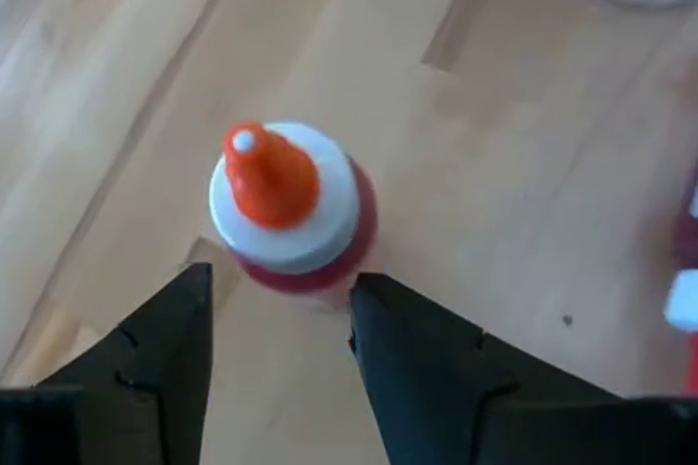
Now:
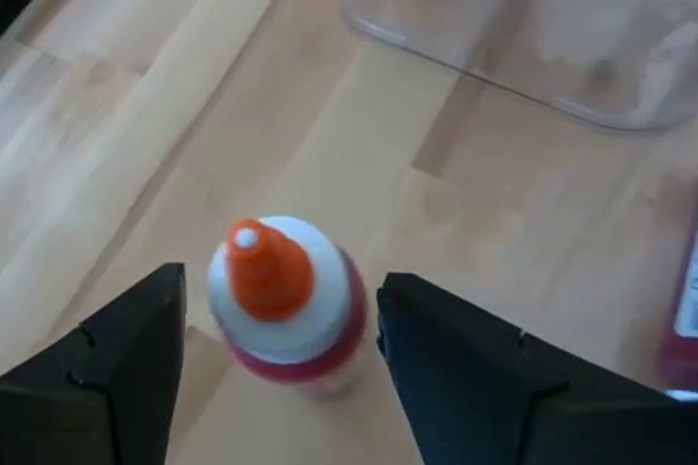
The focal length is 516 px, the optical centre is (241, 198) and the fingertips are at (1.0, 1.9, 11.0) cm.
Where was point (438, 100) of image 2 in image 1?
out of view
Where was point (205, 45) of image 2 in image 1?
out of view
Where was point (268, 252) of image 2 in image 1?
[270, 157]
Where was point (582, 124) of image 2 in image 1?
[605, 5]
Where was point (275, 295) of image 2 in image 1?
[278, 203]
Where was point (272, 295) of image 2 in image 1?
[275, 203]
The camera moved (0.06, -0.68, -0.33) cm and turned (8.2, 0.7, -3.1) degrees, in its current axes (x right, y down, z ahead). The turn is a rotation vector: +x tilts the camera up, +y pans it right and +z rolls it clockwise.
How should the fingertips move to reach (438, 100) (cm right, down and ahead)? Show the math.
In image 1: out of view, so can't triangulate
Estimated depth ≈ 20.8 cm
Right of the camera = (x − centre x) × depth ÷ focal length = (438 − 241) × 20.8 ÷ 516 = 7.9 cm
Down from the camera = (y − centre y) × depth ÷ focal length = (100 − 198) × 20.8 ÷ 516 = -4.0 cm
Offset = (right, down, depth) − fingertips = (7.9, -4.0, 20.8) − (1.0, 1.9, 11.0) = (6.9, -5.9, 9.8) cm
Between the fingers? no
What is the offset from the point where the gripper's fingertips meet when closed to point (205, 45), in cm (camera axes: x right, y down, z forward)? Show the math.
In image 1: out of view, so can't triangulate
Estimated depth ≈ 24.8 cm
Right of the camera = (x − centre x) × depth ÷ focal length = (205 − 241) × 24.8 ÷ 516 = -1.7 cm
Down from the camera = (y − centre y) × depth ÷ focal length = (45 − 198) × 24.8 ÷ 516 = -7.4 cm
Offset = (right, down, depth) − fingertips = (-1.7, -7.4, 24.8) − (1.0, 1.9, 11.0) = (-2.7, -9.3, 13.8) cm
Between the fingers? no
